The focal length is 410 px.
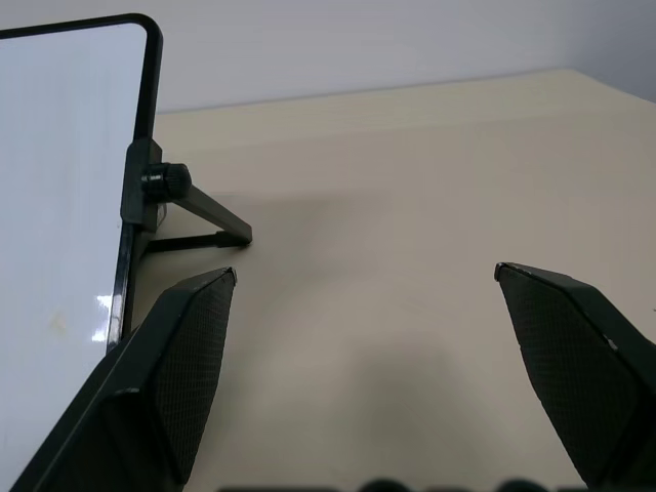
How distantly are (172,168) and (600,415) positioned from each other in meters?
0.14

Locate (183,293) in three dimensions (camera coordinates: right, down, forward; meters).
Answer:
(-0.026, 0.009, 0.075)

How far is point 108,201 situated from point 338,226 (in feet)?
0.49

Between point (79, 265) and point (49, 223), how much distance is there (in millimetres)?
22

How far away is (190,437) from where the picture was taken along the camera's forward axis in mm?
72

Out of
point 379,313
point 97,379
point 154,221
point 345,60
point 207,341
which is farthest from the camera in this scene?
point 345,60

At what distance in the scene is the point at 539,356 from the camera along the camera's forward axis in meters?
0.08

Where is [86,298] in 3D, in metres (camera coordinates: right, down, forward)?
(-0.080, 0.018, 0.137)

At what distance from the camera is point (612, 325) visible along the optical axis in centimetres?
6.8

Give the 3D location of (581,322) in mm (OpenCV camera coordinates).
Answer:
(45, 13, 70)

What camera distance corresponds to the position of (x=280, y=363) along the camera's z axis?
7.34 inches

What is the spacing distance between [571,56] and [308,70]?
11.88 inches

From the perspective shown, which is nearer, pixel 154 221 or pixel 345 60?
pixel 154 221

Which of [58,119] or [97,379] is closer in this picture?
[97,379]

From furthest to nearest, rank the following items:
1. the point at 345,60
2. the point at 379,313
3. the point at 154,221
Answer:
the point at 345,60, the point at 379,313, the point at 154,221

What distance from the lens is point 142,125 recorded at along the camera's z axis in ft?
0.52

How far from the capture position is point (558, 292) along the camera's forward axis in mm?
77

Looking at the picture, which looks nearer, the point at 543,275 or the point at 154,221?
the point at 543,275

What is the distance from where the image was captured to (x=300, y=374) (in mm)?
179

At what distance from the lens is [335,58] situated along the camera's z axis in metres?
0.46

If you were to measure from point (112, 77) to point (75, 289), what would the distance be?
9.1 centimetres

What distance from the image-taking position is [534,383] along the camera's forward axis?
0.09 metres

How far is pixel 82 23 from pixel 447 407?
22.1 centimetres
